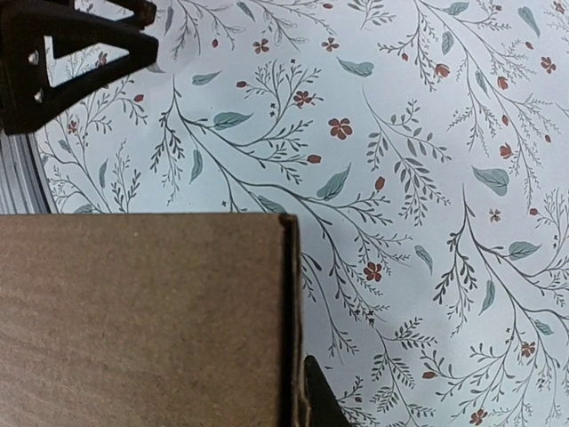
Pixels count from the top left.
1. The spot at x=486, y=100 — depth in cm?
18.5 cm
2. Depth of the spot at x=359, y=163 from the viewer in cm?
20.6 cm
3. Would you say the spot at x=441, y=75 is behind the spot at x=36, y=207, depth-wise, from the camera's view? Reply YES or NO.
NO
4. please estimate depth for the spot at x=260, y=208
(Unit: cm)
22.1 cm
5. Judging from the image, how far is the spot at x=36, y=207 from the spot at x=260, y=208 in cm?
28.3 cm
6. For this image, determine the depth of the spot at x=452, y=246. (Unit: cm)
19.4 cm
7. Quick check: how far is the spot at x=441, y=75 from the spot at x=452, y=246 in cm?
12.7 cm
